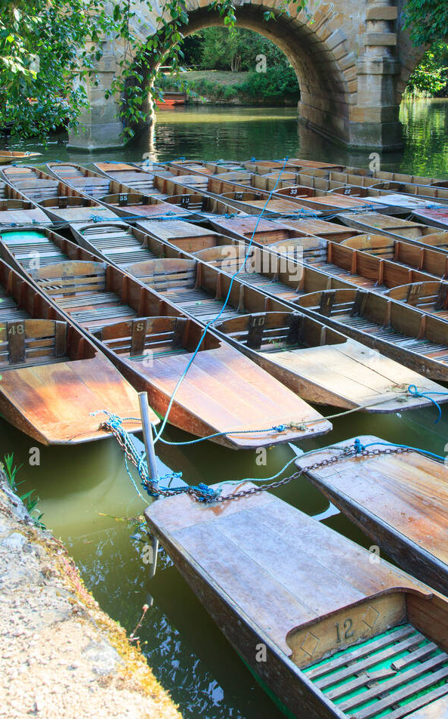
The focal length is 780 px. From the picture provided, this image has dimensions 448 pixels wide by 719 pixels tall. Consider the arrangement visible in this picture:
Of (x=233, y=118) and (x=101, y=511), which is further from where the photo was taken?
(x=233, y=118)

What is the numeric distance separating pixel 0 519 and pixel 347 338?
114 inches

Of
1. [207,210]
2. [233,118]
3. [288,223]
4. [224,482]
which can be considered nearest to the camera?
[224,482]

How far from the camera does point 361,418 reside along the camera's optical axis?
5.32 metres

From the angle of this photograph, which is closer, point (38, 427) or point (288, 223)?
point (38, 427)

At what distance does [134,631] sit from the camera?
11.7ft

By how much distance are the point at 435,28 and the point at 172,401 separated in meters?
11.6

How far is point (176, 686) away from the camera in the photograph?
329 centimetres

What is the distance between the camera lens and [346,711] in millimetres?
2798

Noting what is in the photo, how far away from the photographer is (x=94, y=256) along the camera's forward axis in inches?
289

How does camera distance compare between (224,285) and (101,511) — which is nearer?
(101,511)

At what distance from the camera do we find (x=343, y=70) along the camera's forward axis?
55.2ft

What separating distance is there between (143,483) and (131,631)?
77 centimetres

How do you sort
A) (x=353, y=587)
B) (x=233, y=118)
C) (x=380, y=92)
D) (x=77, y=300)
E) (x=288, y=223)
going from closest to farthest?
(x=353, y=587) < (x=77, y=300) < (x=288, y=223) < (x=380, y=92) < (x=233, y=118)

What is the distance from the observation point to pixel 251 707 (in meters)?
3.18

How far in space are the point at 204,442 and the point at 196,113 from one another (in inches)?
1027

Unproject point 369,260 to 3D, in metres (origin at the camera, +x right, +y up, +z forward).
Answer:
(1.35, 0.93, 7.18)

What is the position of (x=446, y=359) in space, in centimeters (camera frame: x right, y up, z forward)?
(154, 0, 533)

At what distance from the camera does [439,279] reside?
21.4 ft

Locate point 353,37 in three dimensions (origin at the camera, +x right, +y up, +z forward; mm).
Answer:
(2835, 7044, 16455)

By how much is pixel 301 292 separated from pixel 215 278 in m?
0.77

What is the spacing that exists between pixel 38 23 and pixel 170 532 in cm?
331

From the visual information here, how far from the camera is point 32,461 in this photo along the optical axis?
15.4 feet
